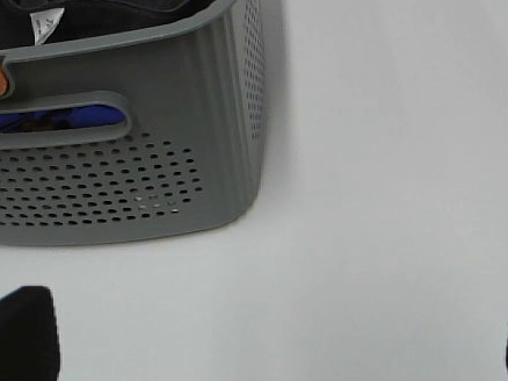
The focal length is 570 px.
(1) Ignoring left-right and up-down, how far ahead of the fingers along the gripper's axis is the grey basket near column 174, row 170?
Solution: Roughly 24.7cm.
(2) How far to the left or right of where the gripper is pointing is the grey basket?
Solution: Left: 6.8cm.
